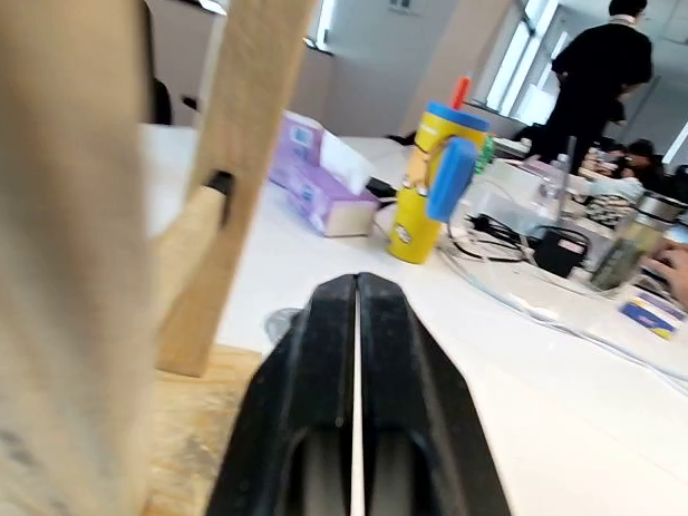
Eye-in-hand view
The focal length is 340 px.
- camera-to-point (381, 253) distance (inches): 20.1
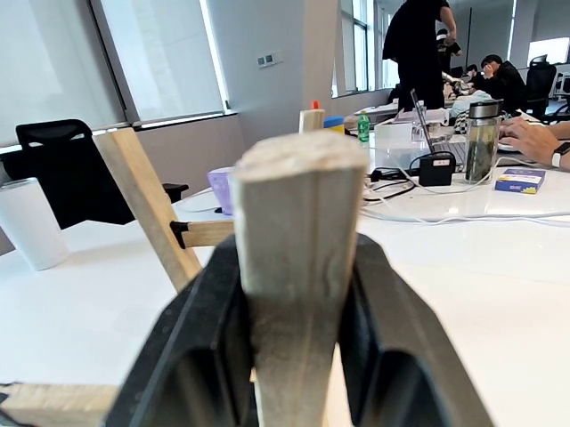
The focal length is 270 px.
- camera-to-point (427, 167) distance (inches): 26.2
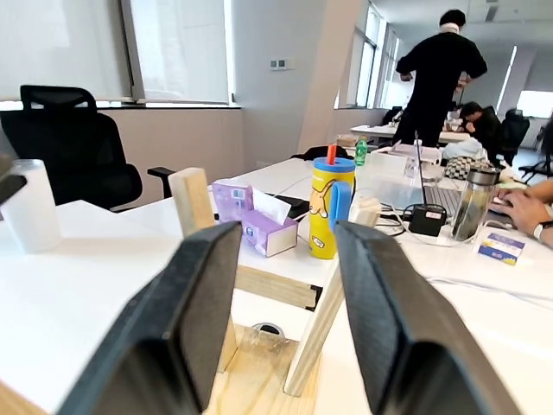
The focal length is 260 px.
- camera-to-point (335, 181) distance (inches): 18.0
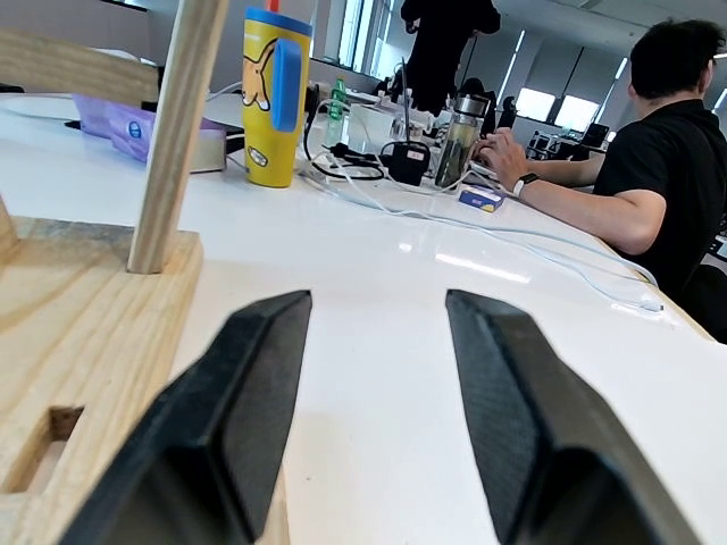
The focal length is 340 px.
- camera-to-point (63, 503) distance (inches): 4.5
